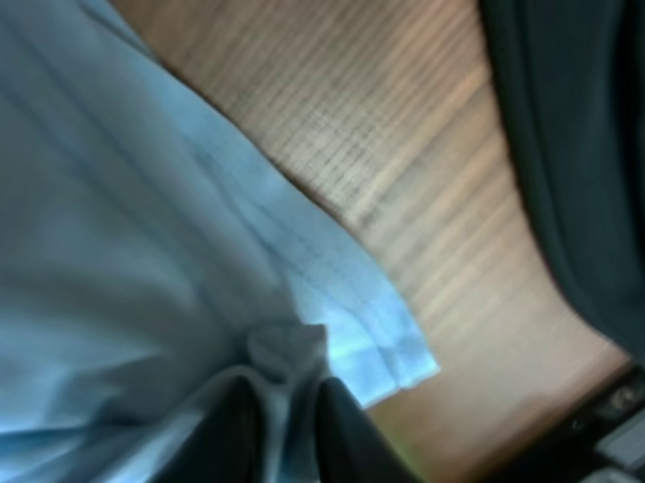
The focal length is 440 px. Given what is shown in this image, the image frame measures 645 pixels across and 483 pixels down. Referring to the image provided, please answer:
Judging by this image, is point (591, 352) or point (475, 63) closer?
point (475, 63)

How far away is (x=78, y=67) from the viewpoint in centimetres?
7.4

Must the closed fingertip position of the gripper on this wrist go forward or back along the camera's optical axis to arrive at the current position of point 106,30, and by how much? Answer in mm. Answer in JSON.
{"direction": "back", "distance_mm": 20}

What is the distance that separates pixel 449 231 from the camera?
0.447 feet

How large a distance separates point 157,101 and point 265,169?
2.8 cm

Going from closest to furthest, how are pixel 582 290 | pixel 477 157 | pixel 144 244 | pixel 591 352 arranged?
pixel 144 244, pixel 477 157, pixel 582 290, pixel 591 352

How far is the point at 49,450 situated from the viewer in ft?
0.350

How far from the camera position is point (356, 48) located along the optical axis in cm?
9.6

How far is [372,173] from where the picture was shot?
115mm

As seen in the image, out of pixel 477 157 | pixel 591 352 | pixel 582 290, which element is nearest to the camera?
pixel 477 157

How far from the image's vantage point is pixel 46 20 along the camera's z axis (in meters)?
0.070

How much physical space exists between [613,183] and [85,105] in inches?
5.72

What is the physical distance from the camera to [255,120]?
96 mm

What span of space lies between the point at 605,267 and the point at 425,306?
68 millimetres

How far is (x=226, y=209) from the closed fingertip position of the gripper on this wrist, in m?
0.044

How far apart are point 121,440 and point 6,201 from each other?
2.70 inches

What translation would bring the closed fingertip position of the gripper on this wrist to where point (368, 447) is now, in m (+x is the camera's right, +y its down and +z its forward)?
(0.015, -0.005, -0.031)

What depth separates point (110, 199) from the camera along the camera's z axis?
0.288ft

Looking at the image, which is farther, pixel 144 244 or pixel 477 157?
pixel 477 157

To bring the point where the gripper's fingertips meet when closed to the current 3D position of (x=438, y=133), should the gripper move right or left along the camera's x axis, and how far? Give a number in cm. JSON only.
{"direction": "right", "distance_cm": 3.8}

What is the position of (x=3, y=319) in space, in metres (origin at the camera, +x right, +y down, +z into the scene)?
(-0.070, 0.017, 0.090)

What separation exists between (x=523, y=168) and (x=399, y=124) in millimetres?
43

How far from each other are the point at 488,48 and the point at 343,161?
0.043 m

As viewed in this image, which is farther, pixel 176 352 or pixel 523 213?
pixel 523 213

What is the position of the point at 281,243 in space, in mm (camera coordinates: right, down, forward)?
(-10, 0, 109)

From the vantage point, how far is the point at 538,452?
9.46 inches

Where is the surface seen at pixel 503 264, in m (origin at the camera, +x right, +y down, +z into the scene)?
(0.061, 0.008, 0.154)
